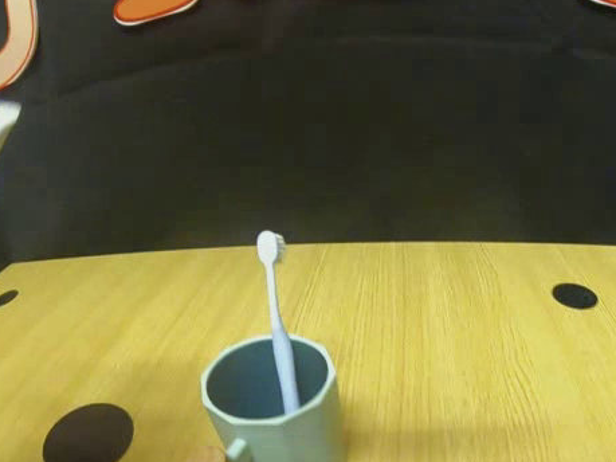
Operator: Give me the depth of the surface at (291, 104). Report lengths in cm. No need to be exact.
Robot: roughly 48 centimeters
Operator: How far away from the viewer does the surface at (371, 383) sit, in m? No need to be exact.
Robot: roughly 0.30 meters
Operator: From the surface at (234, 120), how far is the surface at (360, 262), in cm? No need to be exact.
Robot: roughly 25 centimeters
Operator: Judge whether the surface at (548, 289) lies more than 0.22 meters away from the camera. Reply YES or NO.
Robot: YES
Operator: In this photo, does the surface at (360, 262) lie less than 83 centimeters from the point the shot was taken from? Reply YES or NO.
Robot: YES
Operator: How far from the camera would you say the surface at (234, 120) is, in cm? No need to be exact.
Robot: roughly 51 centimeters
